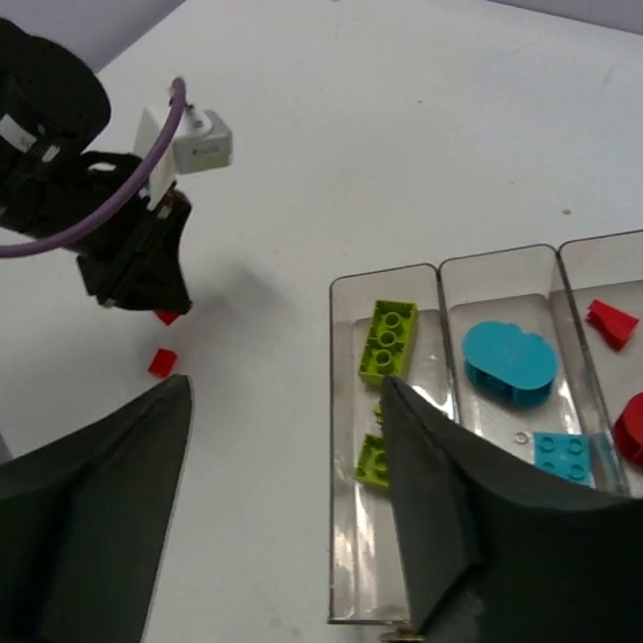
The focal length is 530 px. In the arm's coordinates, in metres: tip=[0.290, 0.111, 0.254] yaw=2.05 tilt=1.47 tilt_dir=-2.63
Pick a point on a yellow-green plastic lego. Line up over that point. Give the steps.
Yellow-green plastic lego: at (390, 342)
Where the gripper would land: (401, 547)
Offset right in the image ≈ 0.007 m (measured parallel to the ground, though from here the point appears left of the landing spot)
Offset up in the image ≈ 0.145 m
Image right, in the arm's axes = (cos(yaw), sin(yaw)) = (cos(2.05), sin(2.05)) = (-0.461, 0.887)
Image up, in the arm's axes = (-sin(yaw), cos(yaw)) = (-0.887, -0.461)
Move = offset right × image right + offset up × image up = 0.007 × (-0.461, 0.887) + 0.145 × (-0.887, -0.461) = (-0.132, -0.061) m
Goal = tip + move = (0.290, 0.111) + (-0.132, -0.061) = (0.158, 0.050) m
Distance to move = √((-0.132)² + (-0.061)²) = 0.145 m
Lined up already (within 0.02 m)? 0.145 ≥ 0.02, so no
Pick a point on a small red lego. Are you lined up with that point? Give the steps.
Small red lego: at (612, 322)
Where the gripper would land: (401, 547)
Offset right in the image ≈ 0.160 m
Offset up in the image ≈ 0.134 m
Image right, in the arm's axes = (cos(yaw), sin(yaw)) = (cos(2.05), sin(2.05)) = (-0.461, 0.887)
Image up, in the arm's axes = (-sin(yaw), cos(yaw)) = (-0.887, -0.461)
Move = offset right × image right + offset up × image up = 0.160 × (-0.461, 0.887) + 0.134 × (-0.887, -0.461) = (-0.193, 0.080) m
Goal = tip + move = (0.290, 0.111) + (-0.193, 0.080) = (0.097, 0.191) m
Distance to move = √((-0.193)² + 0.080²) = 0.209 m
Lined up (within 0.02 m)? 0.209 ≥ 0.02, so no
